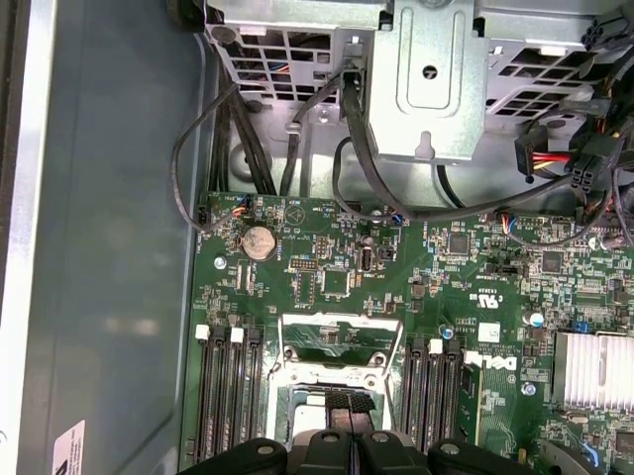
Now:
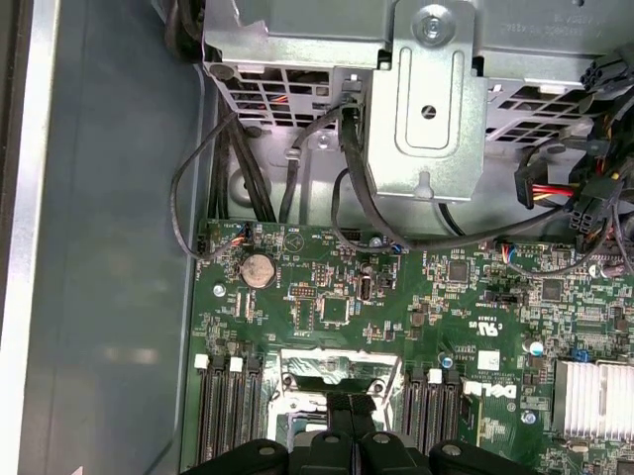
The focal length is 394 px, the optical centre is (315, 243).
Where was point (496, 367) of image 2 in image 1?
[497, 339]
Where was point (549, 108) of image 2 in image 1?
[549, 74]
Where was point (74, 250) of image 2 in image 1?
[77, 199]
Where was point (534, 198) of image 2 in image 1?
[534, 167]
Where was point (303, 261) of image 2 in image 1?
[304, 234]
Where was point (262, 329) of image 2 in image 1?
[262, 301]
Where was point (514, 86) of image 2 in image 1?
[515, 48]
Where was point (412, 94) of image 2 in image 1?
[413, 55]
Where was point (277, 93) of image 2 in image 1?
[279, 60]
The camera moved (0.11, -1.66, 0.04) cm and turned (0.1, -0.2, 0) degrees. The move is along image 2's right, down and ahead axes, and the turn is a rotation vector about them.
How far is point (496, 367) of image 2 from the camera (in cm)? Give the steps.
In image 1: (497, 339)
Lens distortion: small
Without the rotation = (497, 339) rotated by (-0.1, 0.2, 0) degrees = (499, 340)
Parallax in y = 340 - 367 = -27 px
Pixels from centre = 340 - 243 = 97 px
Depth = (focal length * move down - pixels from centre * move ahead) / parallax = (394 * (-1.66) - 97 * 0.04) / (-27) = (-654.04 - 3.88) / (-27) = -657.92 / (-27) = 24.4 cm
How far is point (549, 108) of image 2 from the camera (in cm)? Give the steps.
In image 1: (549, 74)
Lens distortion: small
Without the rotation = (549, 74) rotated by (-0.1, 0.2, 0) degrees = (551, 74)
Parallax in y = 74 - 108 = -34 px
Pixels from centre = 74 - 243 = -169 px
Depth = (focal length * move down - pixels from centre * move ahead) / parallax = (394 * (-1.66) - (-169) * 0.04) / (-34) = (-654.04 - (-6.76)) / (-34) = -647.28 / (-34) = 19.0 cm
